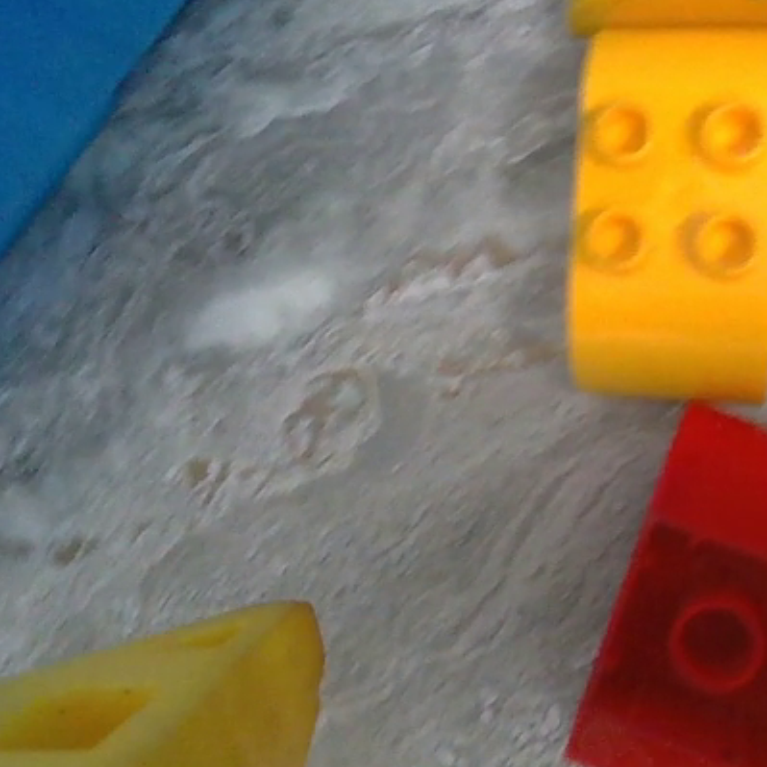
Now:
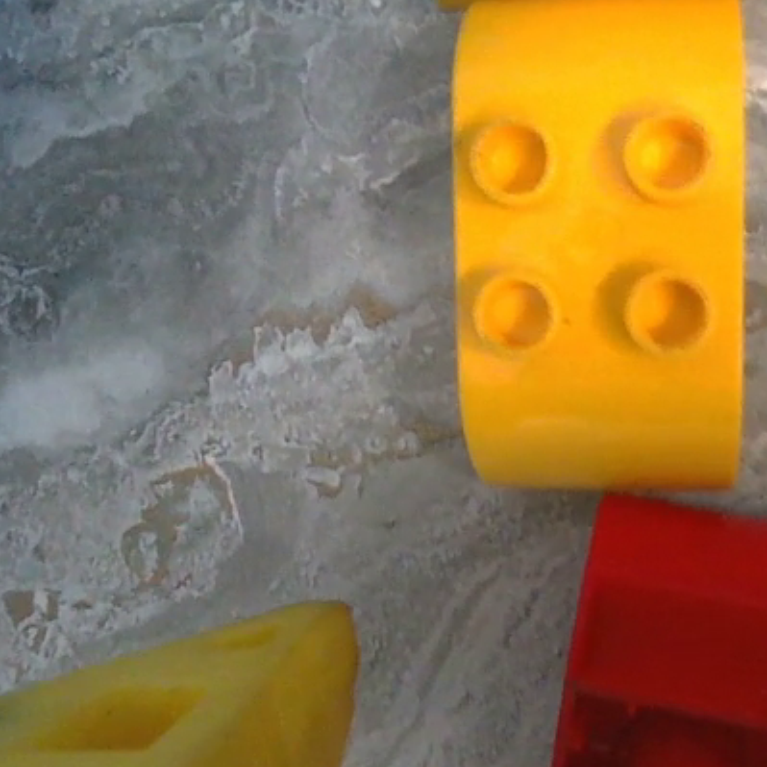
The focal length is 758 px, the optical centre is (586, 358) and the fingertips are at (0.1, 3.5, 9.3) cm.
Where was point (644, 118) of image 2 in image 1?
[719, 107]
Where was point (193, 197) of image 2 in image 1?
[371, 164]
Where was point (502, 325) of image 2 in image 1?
[606, 250]
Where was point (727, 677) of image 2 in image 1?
[759, 528]
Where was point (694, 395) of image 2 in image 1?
[743, 308]
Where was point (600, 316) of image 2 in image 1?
[677, 246]
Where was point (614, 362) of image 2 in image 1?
[685, 279]
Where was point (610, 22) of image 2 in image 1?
[698, 44]
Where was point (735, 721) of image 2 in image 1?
[764, 558]
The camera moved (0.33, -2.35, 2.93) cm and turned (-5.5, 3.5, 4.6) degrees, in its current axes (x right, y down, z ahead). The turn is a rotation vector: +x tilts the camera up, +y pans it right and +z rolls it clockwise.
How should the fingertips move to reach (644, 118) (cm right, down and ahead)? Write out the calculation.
Match in image 1: (719, 107)
Lens distortion: small
Corrected for the turn = (719, 107) rotated by (5.5, -3.5, -4.6) degrees = (652, 17)
Disparity in y = 17 - 118 = -101 px
Pixels from centre = 17 - 358 = -341 px
Depth = (focal length * move down - pixels from centre * move ahead) / disparity = (758 * (-2.35) - (-341) * 2.93) / (-101) = (-1781.3 - (-999.13)) / (-101) = -782.17 / (-101) = 7.7 cm
Right of the camera = (x - centre x) * depth / focal length = (644 - 586) * 7.7 / 758 = 0.6 cm
Down from the camera = (y - centre y) * depth / focal length = (118 - 358) * 7.7 / 758 = -2.4 cm
Offset = (right, down, depth) - fingertips = (0.6, -2.4, 7.7) - (0.1, 3.5, 9.3) = (0.5, -5.9, -1.6) cm
Between the fingers? no
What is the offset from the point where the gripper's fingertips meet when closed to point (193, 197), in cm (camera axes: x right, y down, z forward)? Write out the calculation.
Match in image 1: (371, 164)
Lens distortion: small
Corrected for the turn = (371, 164) rotated by (5.5, -3.5, -4.6) degrees = (294, 100)
Disparity in x = 294 - 193 = 101 px
Pixels from centre = 294 - 586 = -292 px
Depth = (focal length * move right - pixels from centre * move ahead) / disparity = (758 * 0.33 - (-292) * 2.93) / 101 = (250.14 - (-855.56)) / 101 = 1105.7 / 101 = 10.9 cm
Right of the camera = (x - centre x) * depth / focal length = (193 - 586) * 10.9 / 758 = -5.7 cm
Down from the camera = (y - centre y) * depth / focal length = (197 - 358) * 10.9 / 758 = -2.3 cm
Offset = (right, down, depth) - fingertips = (-5.7, -2.3, 10.9) - (0.1, 3.5, 9.3) = (-5.8, -5.8, 1.6) cm
Between the fingers? no
